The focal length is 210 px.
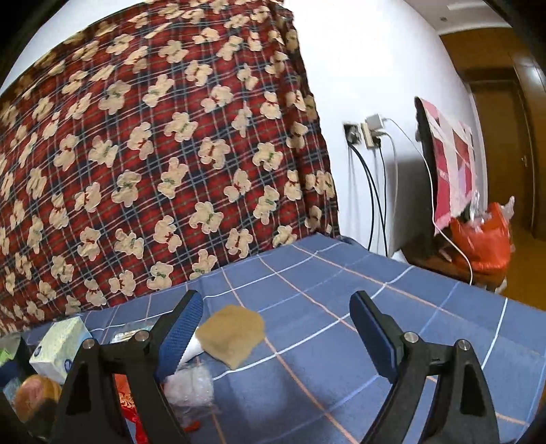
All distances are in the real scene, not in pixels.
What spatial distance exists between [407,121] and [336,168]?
518mm

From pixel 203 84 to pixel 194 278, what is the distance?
45.5 cm

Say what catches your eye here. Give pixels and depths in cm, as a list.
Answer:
- sponge (232, 333): 20.0 cm

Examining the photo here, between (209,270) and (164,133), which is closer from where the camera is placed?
(164,133)

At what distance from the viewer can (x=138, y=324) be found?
29.2 centimetres

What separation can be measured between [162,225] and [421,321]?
1.577ft

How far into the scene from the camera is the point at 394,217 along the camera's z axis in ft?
2.335

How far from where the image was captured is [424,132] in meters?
0.478

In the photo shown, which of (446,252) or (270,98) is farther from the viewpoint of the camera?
(446,252)

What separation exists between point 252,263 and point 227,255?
0.066 meters

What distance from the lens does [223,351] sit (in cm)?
19.3

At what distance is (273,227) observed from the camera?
0.514 meters

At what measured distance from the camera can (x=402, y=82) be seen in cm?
65.8

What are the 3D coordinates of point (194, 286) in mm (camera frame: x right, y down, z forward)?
(-168, 107, 405)

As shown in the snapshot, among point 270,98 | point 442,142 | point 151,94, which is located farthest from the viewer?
point 442,142

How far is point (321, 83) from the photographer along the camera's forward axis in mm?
511

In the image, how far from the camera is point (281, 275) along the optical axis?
1.276 ft

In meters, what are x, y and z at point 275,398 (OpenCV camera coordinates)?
(0.000, 0.150, 0.152)
